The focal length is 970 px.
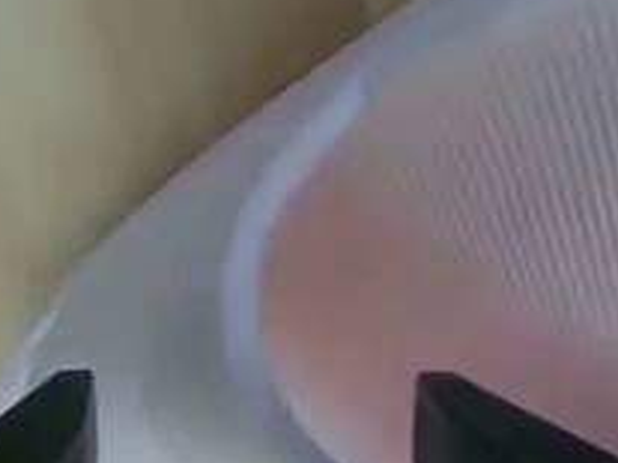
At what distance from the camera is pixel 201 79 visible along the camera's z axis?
6.06 inches

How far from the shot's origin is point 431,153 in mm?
138

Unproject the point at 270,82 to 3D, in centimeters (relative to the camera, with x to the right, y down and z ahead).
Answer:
(-0.7, -2.3, 15.2)

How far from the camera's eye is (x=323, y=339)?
0.157 meters

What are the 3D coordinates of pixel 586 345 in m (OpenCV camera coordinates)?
(0.042, 0.017, 0.154)

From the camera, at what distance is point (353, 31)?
14.3 cm

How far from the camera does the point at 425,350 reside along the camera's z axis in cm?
15.8

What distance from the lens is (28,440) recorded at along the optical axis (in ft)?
0.264

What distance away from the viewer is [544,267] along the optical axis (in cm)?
14.7

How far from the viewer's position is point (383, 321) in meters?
0.155

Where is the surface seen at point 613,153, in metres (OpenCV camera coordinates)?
(0.040, -0.010, 0.135)

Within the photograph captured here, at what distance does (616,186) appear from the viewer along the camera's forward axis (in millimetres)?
138
